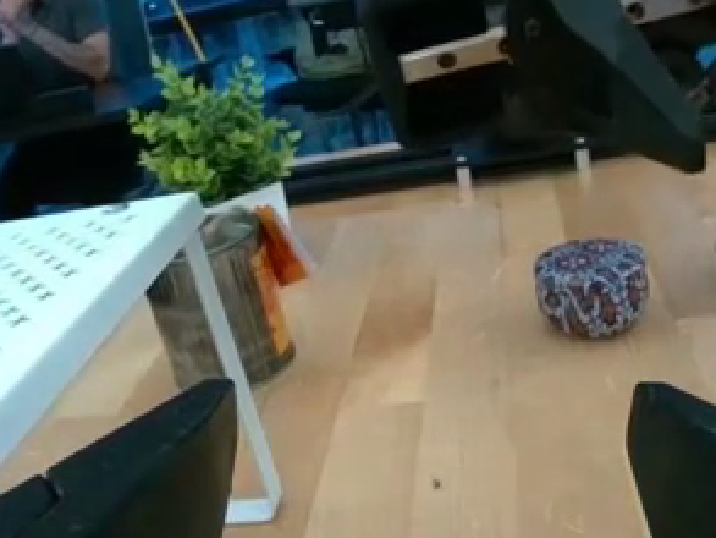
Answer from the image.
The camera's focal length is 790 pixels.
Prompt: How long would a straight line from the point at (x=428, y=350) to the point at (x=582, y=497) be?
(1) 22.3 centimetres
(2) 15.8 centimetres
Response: (2) 15.8 centimetres

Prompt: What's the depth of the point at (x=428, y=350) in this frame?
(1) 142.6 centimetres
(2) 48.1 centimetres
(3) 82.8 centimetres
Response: (2) 48.1 centimetres

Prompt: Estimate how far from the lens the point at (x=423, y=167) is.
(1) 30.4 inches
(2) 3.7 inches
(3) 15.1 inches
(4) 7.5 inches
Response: (1) 30.4 inches

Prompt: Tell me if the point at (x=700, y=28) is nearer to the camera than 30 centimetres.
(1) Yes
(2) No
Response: (1) Yes

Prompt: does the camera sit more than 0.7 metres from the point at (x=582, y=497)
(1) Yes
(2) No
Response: (2) No

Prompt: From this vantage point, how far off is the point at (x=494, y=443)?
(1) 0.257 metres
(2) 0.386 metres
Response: (2) 0.386 metres

